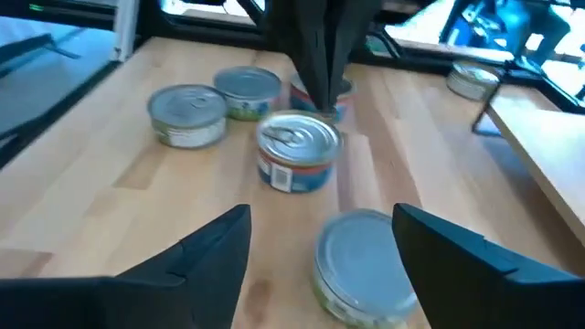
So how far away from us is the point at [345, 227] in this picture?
About 0.229 m.
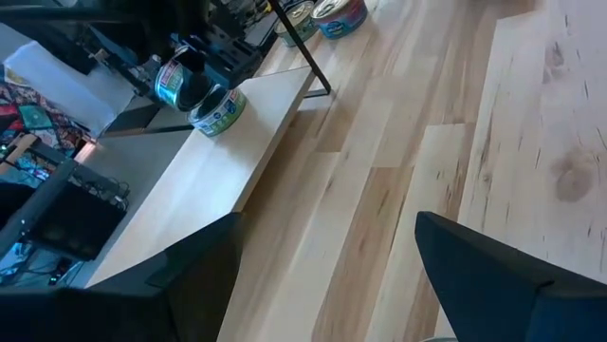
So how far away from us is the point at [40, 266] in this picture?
About 2.508 m.
